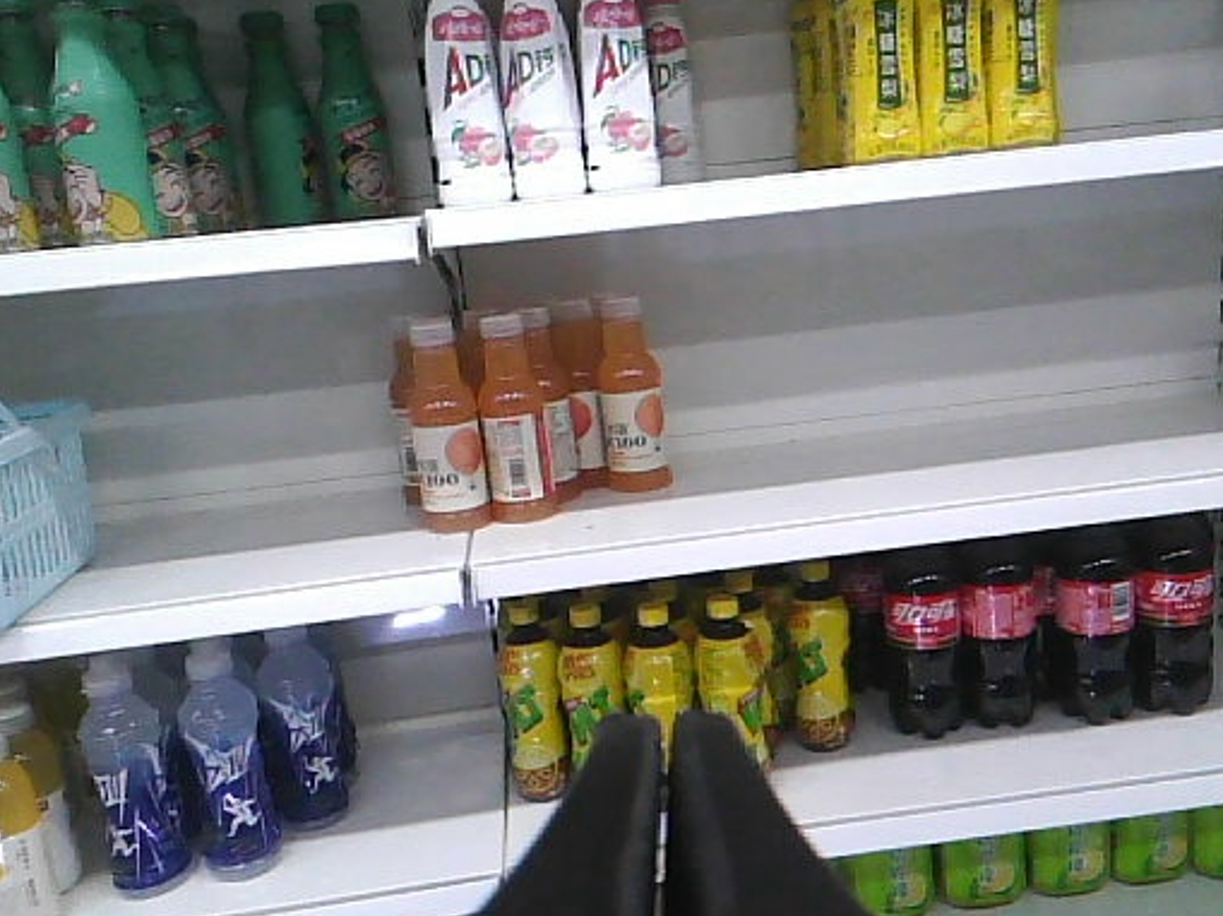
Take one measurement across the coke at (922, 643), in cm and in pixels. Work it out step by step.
True span: about 6.8 cm
Opposite edges: (890, 644), (957, 642)
Span in the image = sqrt((957 - 890)^2 + (644 - 642)^2) = 67 px
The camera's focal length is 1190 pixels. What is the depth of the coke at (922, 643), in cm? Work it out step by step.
Depth = focal length * true span / span in the image = 1190 * 6.8 / 67 = 120.8 cm
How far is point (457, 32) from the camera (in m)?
0.990
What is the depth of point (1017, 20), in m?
1.042
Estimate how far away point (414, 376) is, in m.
1.102
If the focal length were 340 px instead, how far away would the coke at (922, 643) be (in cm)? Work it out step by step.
Depth = focal length * true span / span in the image = 340 * 6.8 / 67 = 34.5 cm
